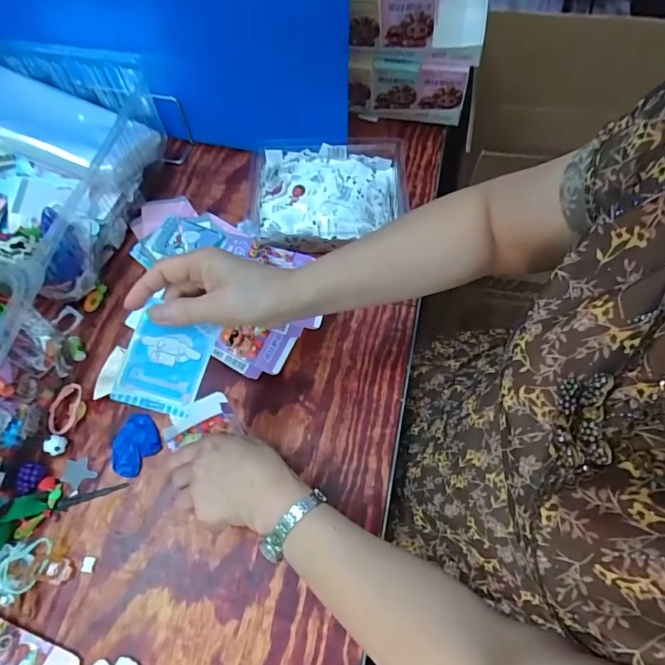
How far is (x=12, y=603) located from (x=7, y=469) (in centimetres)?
13.0

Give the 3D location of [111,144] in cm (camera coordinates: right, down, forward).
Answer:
(-28.3, -24.0, 56.7)

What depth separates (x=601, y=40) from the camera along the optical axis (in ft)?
2.880

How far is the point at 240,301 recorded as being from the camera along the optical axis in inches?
14.15

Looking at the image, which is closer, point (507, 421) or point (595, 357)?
point (595, 357)

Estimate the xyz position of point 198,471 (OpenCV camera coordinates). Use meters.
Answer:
(-0.117, 0.122, 0.390)

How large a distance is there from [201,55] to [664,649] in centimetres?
89.2

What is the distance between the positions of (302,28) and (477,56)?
0.260 m

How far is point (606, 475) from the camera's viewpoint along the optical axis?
0.222 meters

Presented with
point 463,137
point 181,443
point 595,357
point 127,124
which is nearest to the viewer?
point 595,357

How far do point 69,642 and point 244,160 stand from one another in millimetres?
639

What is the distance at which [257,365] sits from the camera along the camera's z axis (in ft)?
1.658

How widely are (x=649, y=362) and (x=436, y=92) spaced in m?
0.577

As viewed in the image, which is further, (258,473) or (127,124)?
(127,124)

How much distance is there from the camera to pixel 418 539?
47.9cm

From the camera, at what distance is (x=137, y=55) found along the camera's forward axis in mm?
615

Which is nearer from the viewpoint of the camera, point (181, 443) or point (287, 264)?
point (181, 443)

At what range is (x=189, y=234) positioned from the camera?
0.618 metres

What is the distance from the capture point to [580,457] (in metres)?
0.235

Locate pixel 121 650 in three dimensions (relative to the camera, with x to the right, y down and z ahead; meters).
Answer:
(-0.197, 0.297, 0.414)

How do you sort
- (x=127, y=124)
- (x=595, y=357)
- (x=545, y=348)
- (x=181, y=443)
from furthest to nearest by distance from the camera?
(x=127, y=124) > (x=181, y=443) > (x=545, y=348) > (x=595, y=357)

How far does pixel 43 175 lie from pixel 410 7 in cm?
52.0

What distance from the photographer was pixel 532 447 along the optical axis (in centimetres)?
27.0
